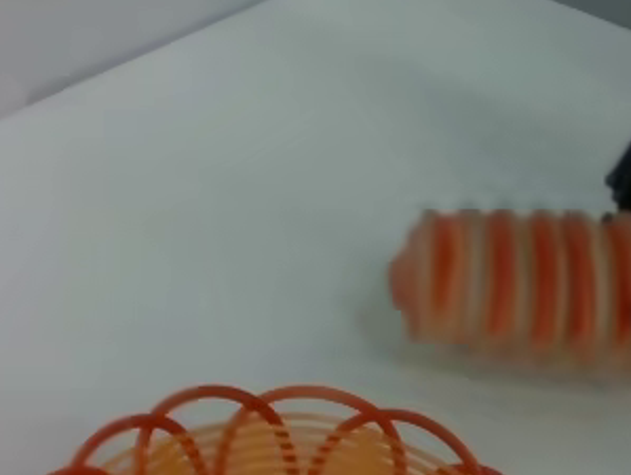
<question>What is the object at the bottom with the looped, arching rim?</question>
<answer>It looks like a basket.</answer>
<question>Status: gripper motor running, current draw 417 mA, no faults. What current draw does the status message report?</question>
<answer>The reported current draw is 417 mA.</answer>
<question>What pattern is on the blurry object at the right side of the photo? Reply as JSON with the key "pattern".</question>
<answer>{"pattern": "stripes"}</answer>
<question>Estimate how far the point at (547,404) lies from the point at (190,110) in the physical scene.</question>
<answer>0.238 meters</answer>
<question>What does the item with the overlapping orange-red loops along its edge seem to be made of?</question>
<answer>It seems to be made of plastic or a similar woven material.</answer>
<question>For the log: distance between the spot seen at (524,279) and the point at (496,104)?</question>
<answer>0.270 meters</answer>
